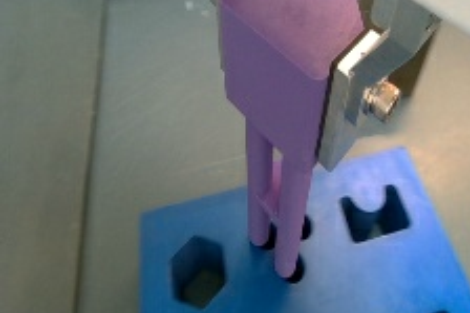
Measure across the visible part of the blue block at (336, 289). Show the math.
True size ≈ 23.2 cm
Opposite edges: (141, 289), (468, 289)
Size in the image = 468 - 141 = 327 px
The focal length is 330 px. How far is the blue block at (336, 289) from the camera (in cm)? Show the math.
Depth = focal length · true size / size in the image = 330 · 23.2 / 327 = 23.4 cm
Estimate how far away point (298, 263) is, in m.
0.25
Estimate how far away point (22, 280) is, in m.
0.24
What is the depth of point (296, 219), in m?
0.18
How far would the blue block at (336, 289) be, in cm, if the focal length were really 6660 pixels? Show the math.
Depth = focal length · true size / size in the image = 6660 · 23.2 / 327 = 472.5 cm
